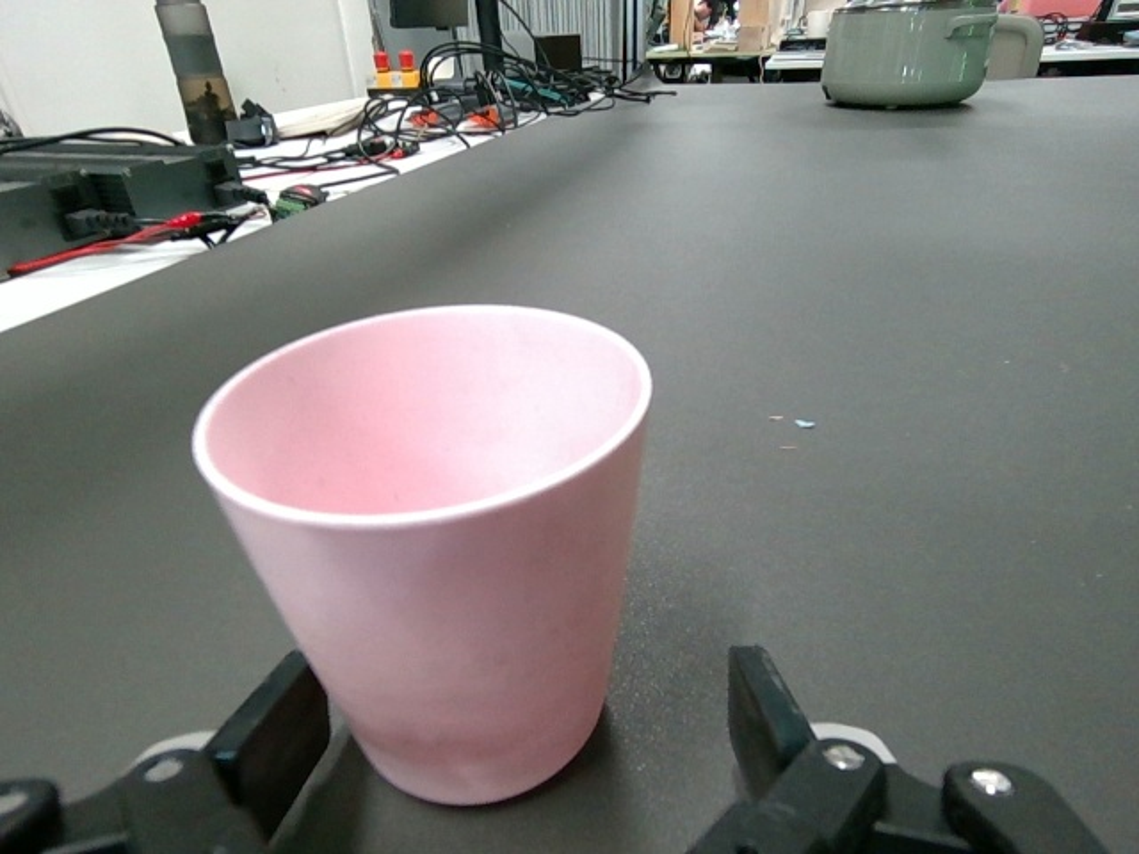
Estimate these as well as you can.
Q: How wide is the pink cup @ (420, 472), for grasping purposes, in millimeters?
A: roughly 64 millimeters
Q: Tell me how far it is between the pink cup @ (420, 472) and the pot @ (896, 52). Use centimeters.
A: Looks like 116.0 centimeters.
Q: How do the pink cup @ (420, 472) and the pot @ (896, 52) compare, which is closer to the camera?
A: The pink cup.
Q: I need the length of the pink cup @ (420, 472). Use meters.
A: Looks like 0.097 meters.
